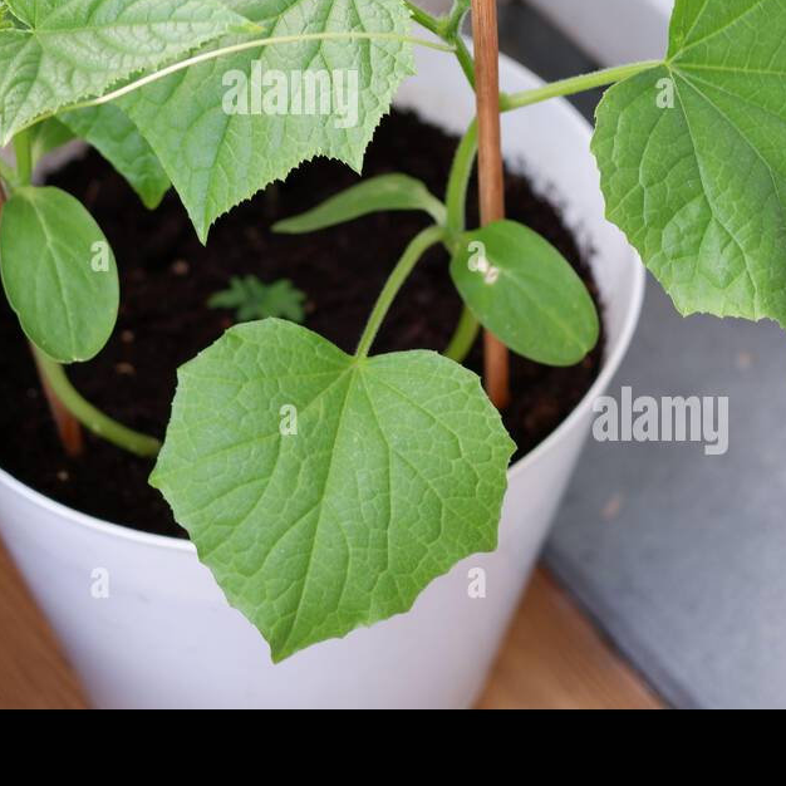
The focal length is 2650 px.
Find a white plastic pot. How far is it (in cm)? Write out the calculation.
Position in the image: (163, 580)
Opposite edges: (19, 560), (620, 358)
Apparent size = √((620 - 19)² + (560 - 358)²) = 634 px
Actual size ≈ 22.5 cm
Depth = focal length × actual size / apparent size = 2650 × 22.5 / 634 = 94.0 cm
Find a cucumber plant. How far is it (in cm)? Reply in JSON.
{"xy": [245, 58], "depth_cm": 78.5}
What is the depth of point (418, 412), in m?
0.804
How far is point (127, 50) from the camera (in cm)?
72.9
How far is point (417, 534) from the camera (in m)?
0.792
